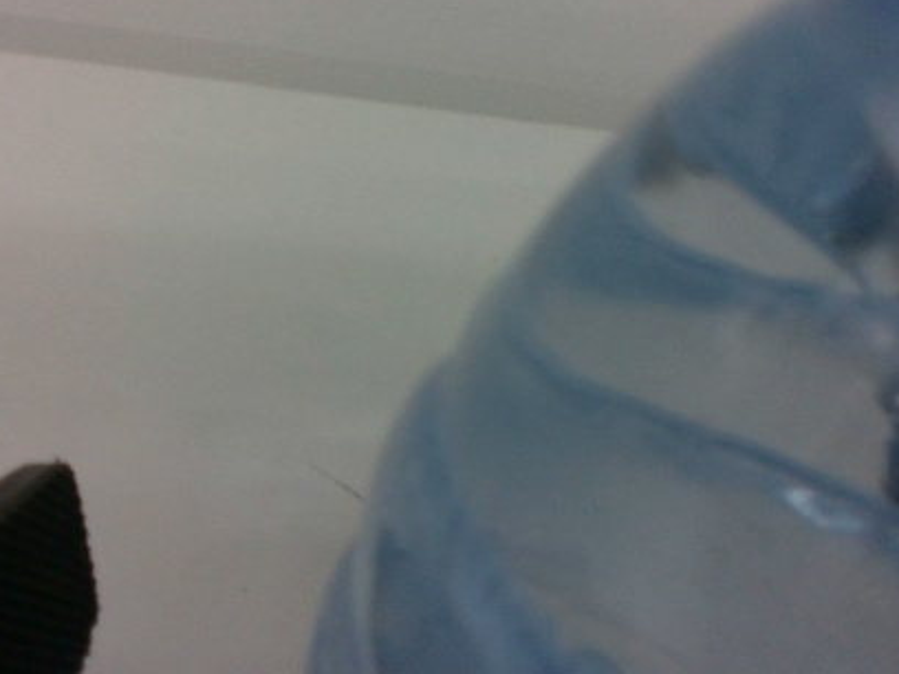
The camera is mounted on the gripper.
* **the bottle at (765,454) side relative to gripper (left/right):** right
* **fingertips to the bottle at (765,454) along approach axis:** 8.0 centimeters
